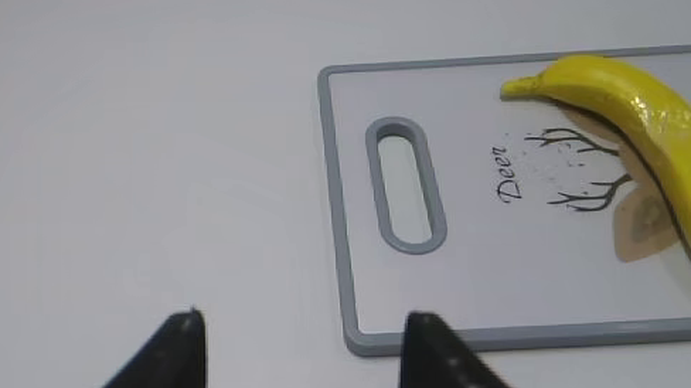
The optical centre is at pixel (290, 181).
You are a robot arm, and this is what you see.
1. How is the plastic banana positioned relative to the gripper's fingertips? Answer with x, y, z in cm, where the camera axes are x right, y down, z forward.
(22.2, -6.8, 30.6)
